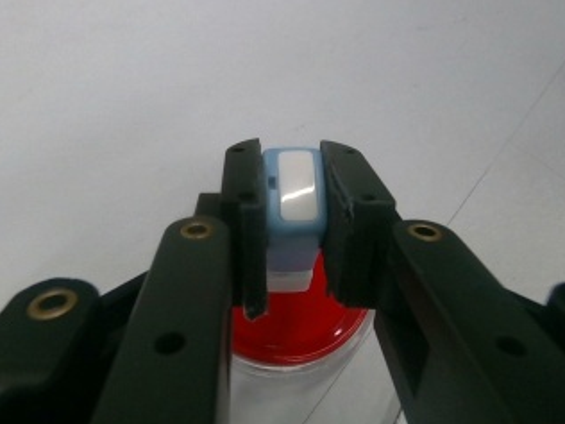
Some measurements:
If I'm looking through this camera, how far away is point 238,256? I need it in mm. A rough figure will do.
88 mm

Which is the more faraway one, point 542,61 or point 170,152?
Point 542,61

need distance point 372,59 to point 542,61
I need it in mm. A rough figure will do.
120 mm

